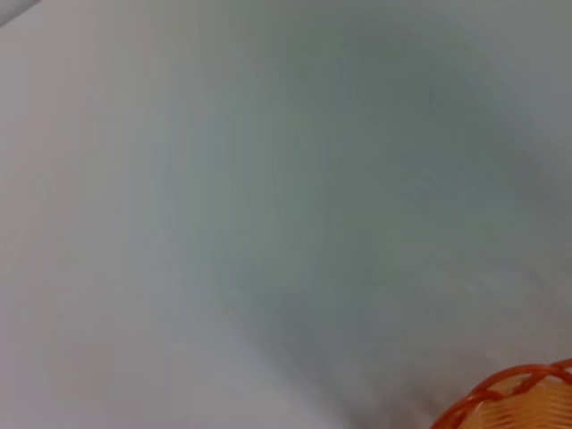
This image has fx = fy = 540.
How much distance separates the camera from the spot at 297,192 (cm)? Tell me briefly.
Roughly 27.7 centimetres.
How much distance separates the camera from the spot at 290,273 (cm)? Tell me briefly.
Roughly 26.4 centimetres.
How much distance separates the camera from the spot at 556,79 (cm)? Tell me briefly.
Roughly 28.1 centimetres.
